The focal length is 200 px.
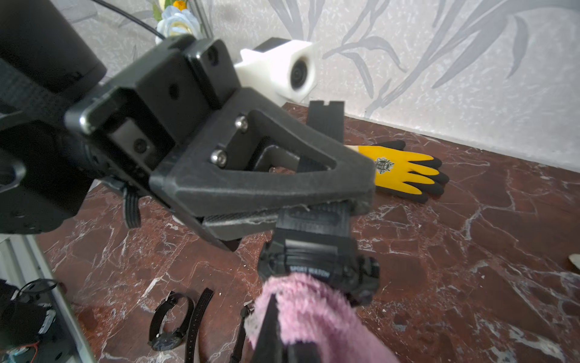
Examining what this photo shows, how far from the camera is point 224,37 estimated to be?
717 mm

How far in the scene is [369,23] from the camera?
0.454 metres

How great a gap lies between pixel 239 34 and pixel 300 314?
79.9cm

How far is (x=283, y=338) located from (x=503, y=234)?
46.2 centimetres

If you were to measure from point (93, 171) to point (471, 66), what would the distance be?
60.3 cm

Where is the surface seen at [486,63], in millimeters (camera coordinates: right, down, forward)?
(389, -212, 389)

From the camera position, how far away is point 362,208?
0.086m

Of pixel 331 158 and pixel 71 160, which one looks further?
pixel 71 160

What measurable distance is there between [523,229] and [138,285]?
0.691 metres

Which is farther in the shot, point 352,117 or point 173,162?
point 352,117

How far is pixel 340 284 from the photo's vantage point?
7.6 centimetres

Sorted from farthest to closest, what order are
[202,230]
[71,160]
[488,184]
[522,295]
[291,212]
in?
[488,184]
[522,295]
[71,160]
[202,230]
[291,212]

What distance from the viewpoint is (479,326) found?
0.278 m

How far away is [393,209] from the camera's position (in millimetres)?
398

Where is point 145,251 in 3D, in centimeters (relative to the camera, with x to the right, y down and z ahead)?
(-29.3, 13.6, 43.3)

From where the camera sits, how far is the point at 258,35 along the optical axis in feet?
2.088

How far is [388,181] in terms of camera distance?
1.358 ft
